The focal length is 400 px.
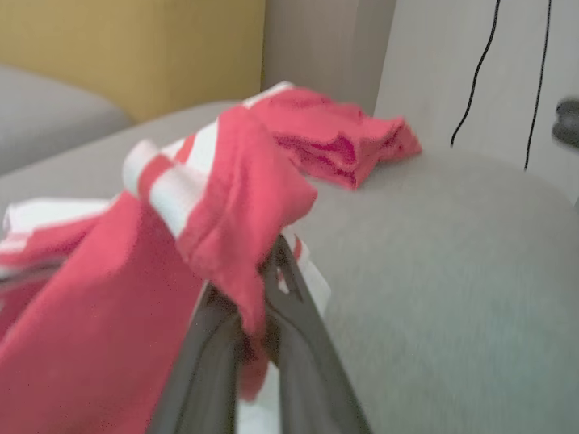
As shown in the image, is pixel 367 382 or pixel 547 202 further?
pixel 547 202

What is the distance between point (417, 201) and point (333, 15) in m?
0.57

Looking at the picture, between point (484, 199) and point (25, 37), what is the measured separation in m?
0.89

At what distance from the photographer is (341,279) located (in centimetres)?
24.4

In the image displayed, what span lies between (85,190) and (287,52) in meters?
0.65

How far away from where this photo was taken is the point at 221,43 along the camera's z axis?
2.337 feet

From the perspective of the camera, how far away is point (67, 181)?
1.034 feet

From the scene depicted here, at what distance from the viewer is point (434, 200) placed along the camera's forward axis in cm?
35.7

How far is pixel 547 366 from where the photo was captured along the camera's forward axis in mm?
222

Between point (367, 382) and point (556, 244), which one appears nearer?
point (367, 382)

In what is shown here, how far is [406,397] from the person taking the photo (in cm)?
18.6

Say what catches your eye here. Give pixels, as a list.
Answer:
- garment (18, 356)

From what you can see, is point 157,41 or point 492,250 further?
point 157,41

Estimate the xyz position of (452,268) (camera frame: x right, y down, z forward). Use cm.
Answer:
(11.0, 3.5, 27.9)

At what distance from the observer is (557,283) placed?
290mm

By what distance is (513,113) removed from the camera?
2.976 feet

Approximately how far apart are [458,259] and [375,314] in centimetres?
9.8

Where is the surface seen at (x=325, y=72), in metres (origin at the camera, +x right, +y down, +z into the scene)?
(0.073, -0.303, 0.828)
